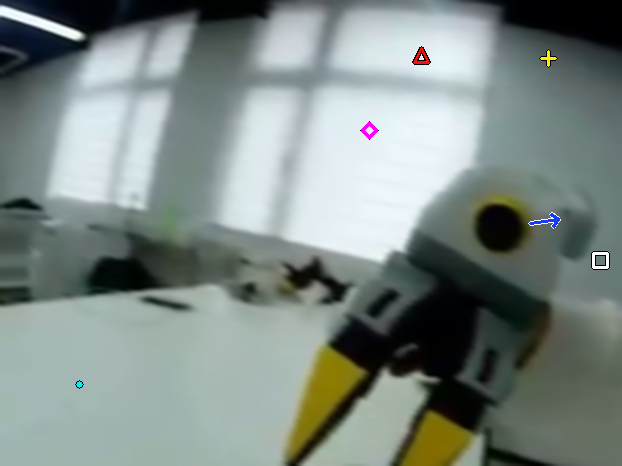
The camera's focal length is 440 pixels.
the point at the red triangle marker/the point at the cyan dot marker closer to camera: The point at the cyan dot marker
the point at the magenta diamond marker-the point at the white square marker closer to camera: The point at the white square marker
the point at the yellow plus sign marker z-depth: 223cm
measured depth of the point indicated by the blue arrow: 19cm
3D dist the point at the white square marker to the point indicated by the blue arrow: 236cm
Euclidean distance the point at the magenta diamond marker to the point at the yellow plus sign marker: 119cm
